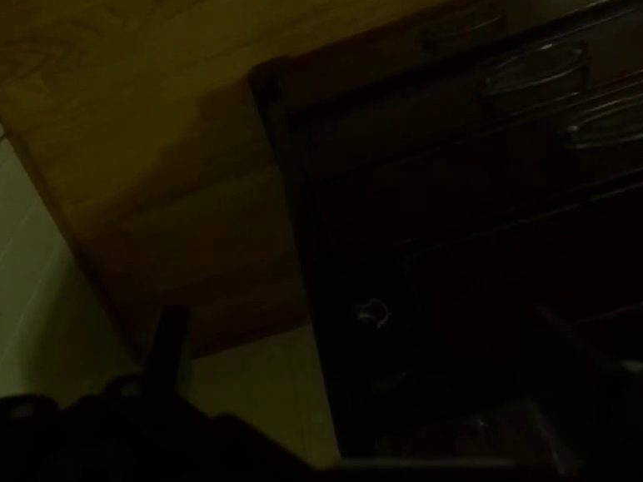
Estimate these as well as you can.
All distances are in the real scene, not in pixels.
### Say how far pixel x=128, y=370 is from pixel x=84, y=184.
The distance is about 37.9 cm.

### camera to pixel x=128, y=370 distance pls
Around 116.4 cm.

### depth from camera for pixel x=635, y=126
45.0 cm.

